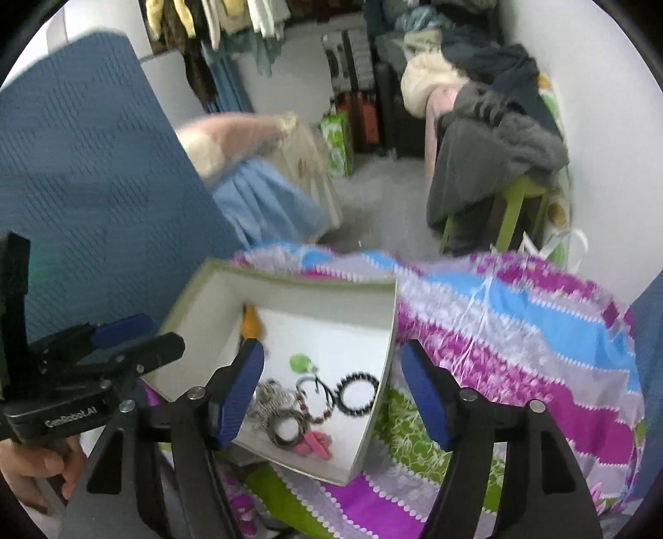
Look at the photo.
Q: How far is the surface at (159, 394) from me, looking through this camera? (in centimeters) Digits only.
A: 21.5
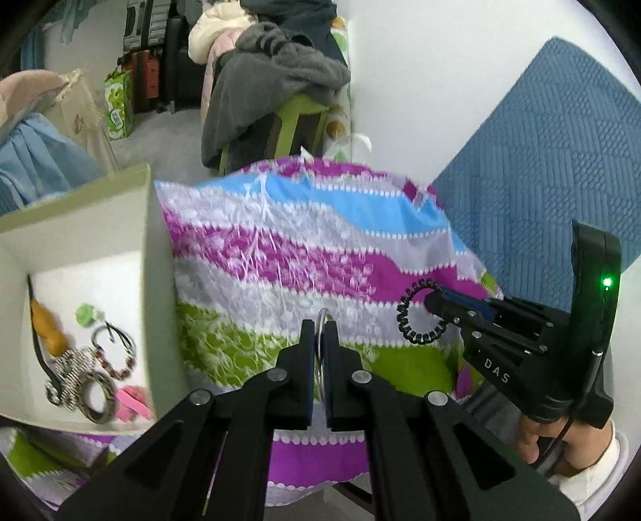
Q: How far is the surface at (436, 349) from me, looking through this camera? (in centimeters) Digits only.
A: 25.9
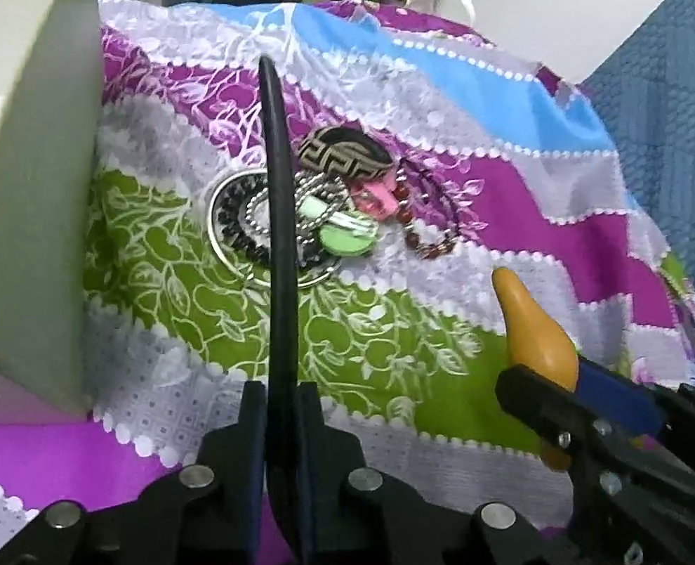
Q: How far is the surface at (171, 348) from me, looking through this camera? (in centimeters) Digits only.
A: 12.6
